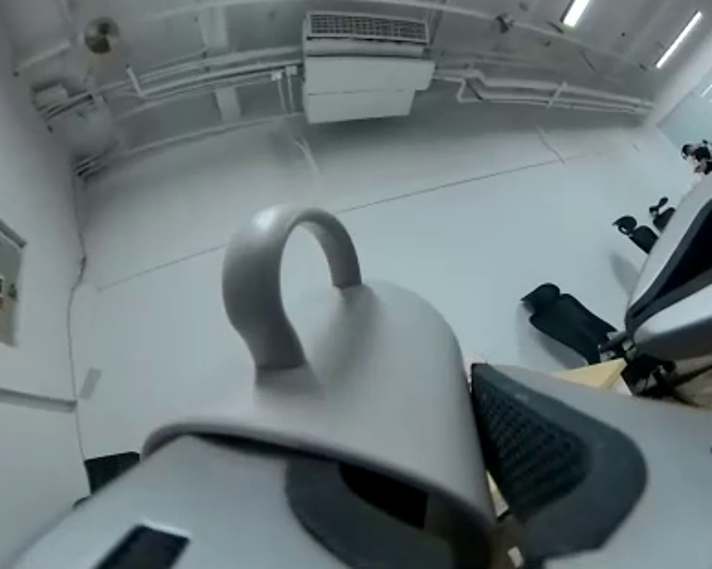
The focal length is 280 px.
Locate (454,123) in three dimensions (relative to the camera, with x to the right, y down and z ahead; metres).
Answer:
(0.864, -1.533, 2.239)

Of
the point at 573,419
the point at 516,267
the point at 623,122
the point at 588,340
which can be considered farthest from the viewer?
the point at 623,122

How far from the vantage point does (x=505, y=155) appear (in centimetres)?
213.0

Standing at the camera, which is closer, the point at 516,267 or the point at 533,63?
the point at 516,267

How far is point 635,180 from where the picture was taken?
2.203 m

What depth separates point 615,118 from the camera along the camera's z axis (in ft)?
9.202

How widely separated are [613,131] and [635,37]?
65.46 inches

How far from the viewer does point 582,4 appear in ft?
3.517

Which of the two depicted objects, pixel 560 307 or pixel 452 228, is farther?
pixel 452 228

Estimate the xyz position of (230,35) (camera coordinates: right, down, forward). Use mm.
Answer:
(-978, -1561, 1456)

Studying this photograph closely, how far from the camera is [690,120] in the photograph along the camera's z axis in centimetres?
189.4

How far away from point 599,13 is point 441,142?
3.069 m

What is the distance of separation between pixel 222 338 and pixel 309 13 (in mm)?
1857

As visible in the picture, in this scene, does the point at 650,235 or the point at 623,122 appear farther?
the point at 623,122

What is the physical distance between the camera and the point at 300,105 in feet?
6.416

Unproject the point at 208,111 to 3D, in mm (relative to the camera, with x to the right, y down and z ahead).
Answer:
(-1232, -1255, 1924)

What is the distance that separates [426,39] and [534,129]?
1.825 metres

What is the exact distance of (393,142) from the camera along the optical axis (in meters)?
2.094

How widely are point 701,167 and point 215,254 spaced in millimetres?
5504

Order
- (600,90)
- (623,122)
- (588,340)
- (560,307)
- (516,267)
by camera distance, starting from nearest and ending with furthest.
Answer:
(588,340), (560,307), (516,267), (600,90), (623,122)

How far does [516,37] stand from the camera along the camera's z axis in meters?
1.991

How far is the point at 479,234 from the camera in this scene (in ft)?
5.916

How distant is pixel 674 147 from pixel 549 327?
5.275 metres
